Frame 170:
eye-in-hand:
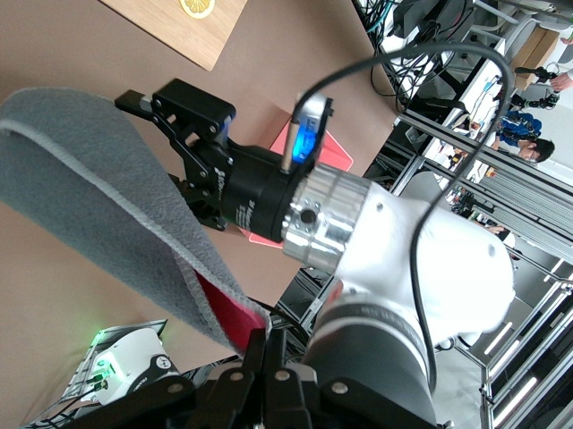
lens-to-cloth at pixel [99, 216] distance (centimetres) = 24.5
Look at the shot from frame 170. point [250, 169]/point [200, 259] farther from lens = point [250, 169]
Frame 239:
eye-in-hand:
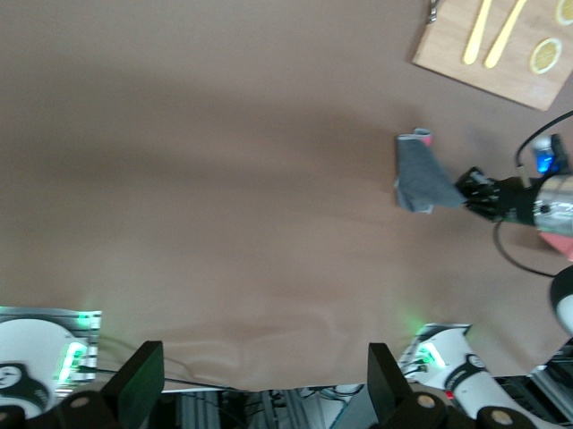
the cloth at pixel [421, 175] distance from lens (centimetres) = 65.1
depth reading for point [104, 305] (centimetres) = 66.0
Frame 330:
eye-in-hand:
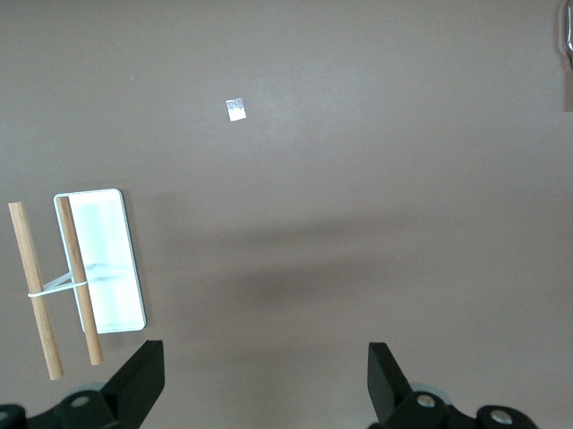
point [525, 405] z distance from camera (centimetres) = 60.7
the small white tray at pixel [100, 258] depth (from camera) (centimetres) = 56.3
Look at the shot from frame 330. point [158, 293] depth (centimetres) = 57.4
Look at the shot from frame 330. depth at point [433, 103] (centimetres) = 51.9
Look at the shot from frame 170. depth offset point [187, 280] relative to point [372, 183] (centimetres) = -11.7
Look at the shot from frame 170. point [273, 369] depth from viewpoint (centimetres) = 12.4
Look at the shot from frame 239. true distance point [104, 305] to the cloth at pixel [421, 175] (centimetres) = 65.2
